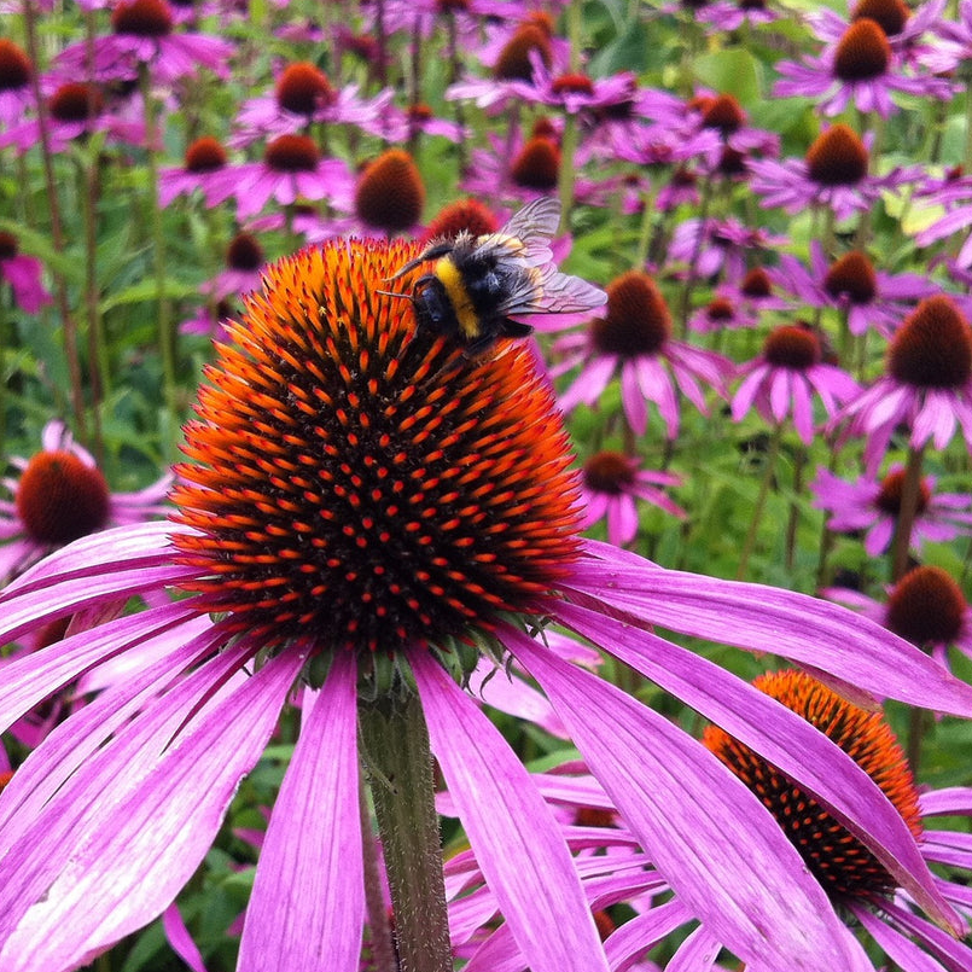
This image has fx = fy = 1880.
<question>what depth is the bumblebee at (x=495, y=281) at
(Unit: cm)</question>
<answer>17.4 cm</answer>
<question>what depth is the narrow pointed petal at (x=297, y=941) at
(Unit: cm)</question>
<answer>13.7 cm</answer>
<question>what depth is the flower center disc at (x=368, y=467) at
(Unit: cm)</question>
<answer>16.7 cm</answer>
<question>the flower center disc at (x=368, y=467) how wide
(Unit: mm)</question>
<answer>35 mm</answer>
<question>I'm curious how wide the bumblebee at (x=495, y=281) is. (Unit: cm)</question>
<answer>1.0 cm</answer>
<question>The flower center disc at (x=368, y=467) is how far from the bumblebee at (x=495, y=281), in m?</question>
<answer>0.022 m</answer>
